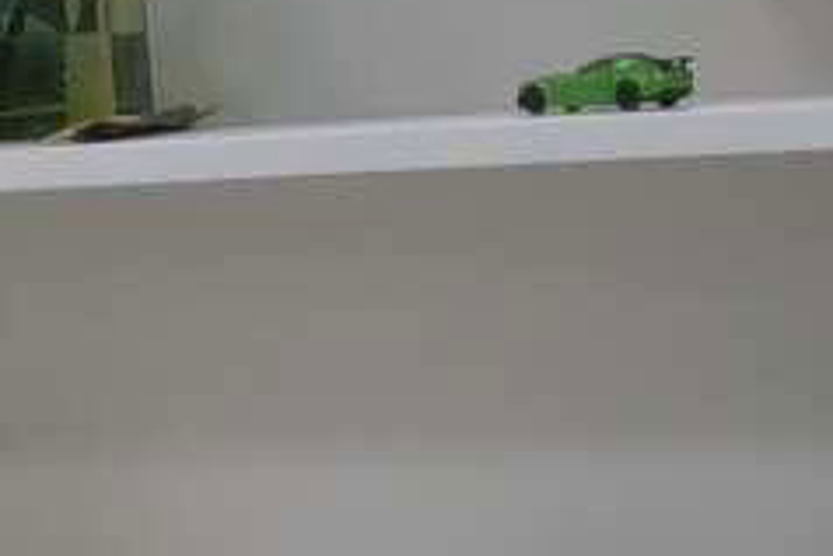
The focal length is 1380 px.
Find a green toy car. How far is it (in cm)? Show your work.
Pixel: (607, 78)
Edges: (518, 89), (693, 78)
Span in pixels = sqrt((693 - 518)**2 + (89 - 78)**2) = 175 px
Real span ~ 7.9 cm
Depth = focal length * real span / span in pixels = 1380 * 7.9 / 175 = 62.3 cm
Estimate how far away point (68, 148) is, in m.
0.60
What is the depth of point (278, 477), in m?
0.87
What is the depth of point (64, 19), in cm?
70.2
